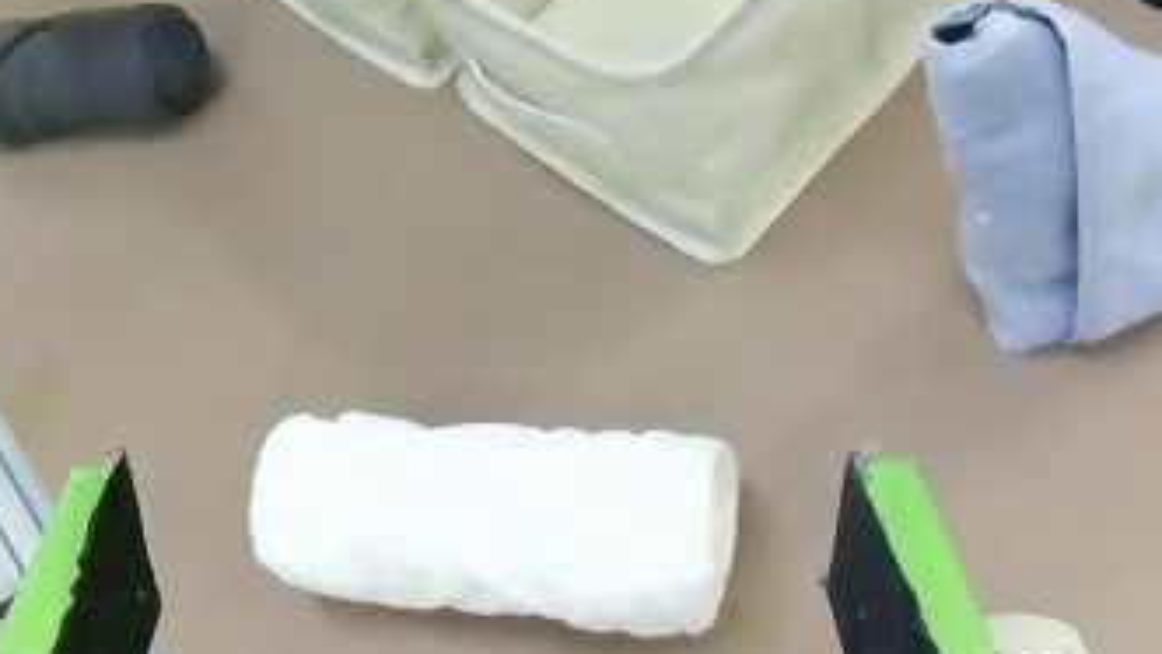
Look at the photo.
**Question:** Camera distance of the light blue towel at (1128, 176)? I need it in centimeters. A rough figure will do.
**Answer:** 45 cm

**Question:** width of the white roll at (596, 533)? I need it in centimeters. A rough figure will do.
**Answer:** 8 cm

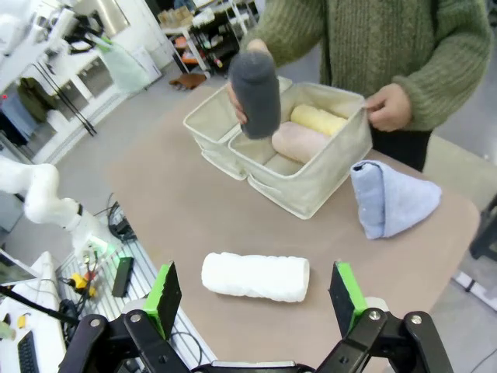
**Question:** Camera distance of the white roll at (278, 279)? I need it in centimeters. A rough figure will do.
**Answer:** 48 cm

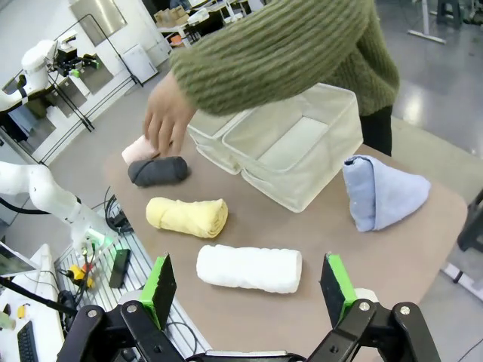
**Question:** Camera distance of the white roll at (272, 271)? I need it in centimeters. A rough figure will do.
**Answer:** 47 cm

